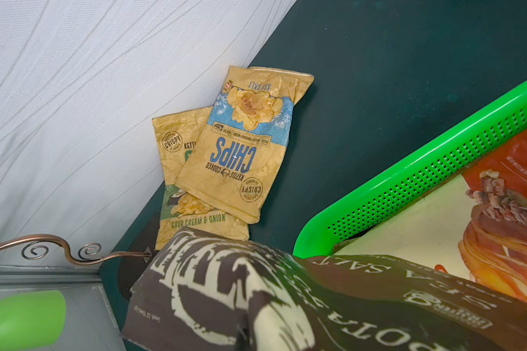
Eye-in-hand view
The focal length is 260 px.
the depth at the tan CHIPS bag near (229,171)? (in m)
Its depth is about 0.511 m.
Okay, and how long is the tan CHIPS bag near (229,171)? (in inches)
Roughly 10.6 in.
